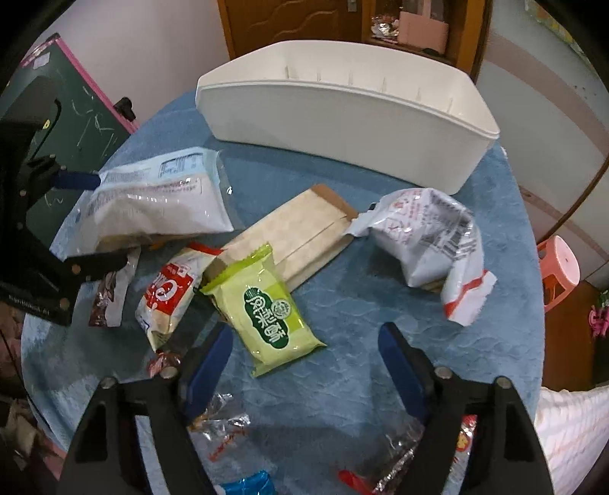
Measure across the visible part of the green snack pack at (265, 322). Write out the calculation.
Physical span ≈ 6.6 cm
Opposite edges: (232, 262), (287, 362)
Apparent span = √((287 − 232)² + (362 − 262)²) = 114 px
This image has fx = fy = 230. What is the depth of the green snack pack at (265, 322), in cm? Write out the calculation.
Distance = focal length × physical span ÷ apparent span = 230 × 6.6 ÷ 114 = 13.3 cm
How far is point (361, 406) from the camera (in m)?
0.120
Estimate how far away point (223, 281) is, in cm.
12.8
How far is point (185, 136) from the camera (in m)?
0.270
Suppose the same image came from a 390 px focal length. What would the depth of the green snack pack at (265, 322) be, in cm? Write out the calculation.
Distance = focal length × physical span ÷ apparent span = 390 × 6.6 ÷ 114 = 22.6 cm
